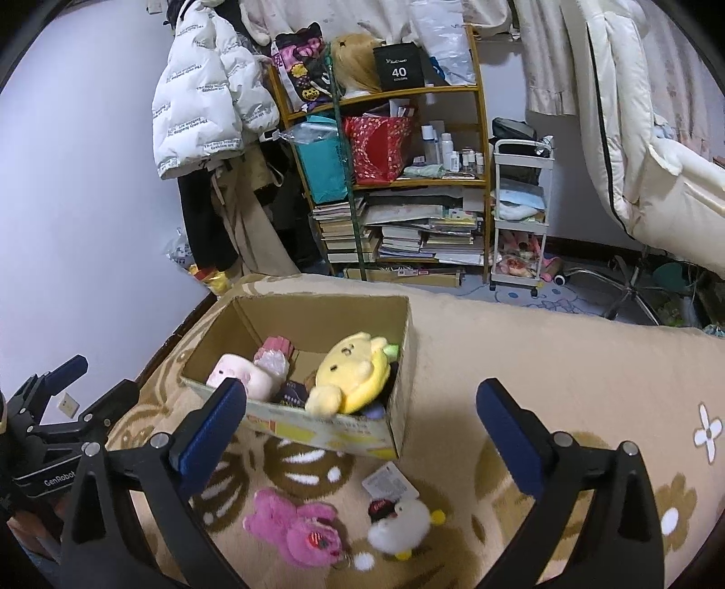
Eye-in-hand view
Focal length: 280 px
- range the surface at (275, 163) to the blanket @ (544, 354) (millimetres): 1163
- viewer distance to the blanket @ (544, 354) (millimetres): 323
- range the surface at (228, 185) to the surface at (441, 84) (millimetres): 846
